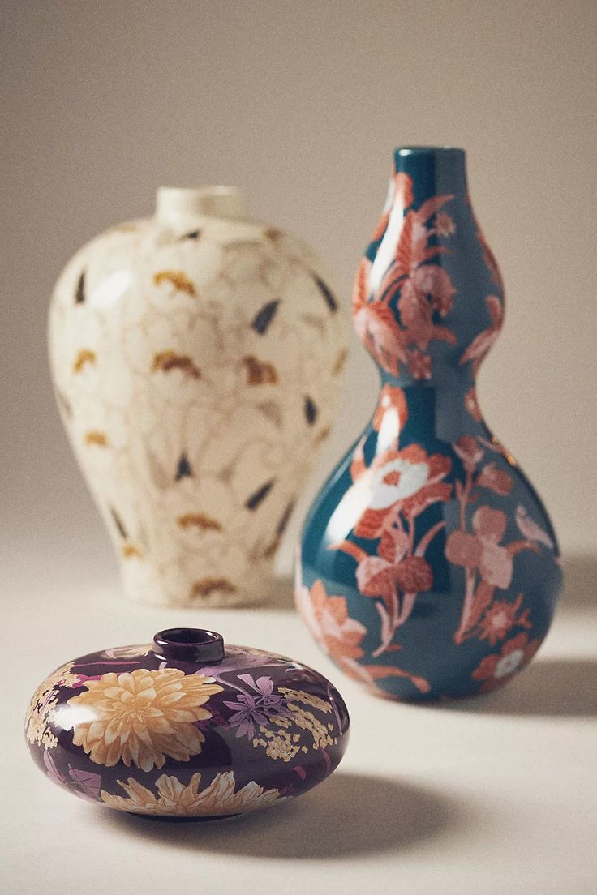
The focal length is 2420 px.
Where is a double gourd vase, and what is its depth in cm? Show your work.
Pixel: (426, 469)
Endpoints: (426, 152), (431, 697)
Size in pixels = √((431 - 426)² + (697 - 152)²) = 545 px
Physical size ≈ 29.6 cm
Distance = focal length × physical size / size in pixels = 2420 × 29.6 / 545 = 131.4 cm
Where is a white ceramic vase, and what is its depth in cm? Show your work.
Pixel: (196, 391)
Endpoints: (192, 190), (196, 602)
Size in pixels = √((196 - 192)² + (602 - 190)²) = 412 px
Physical size ≈ 25.8 cm
Distance = focal length × physical size / size in pixels = 2420 × 25.8 / 412 = 151.5 cm
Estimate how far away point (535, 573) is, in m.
1.320
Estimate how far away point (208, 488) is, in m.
1.522
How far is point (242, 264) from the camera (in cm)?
150.9
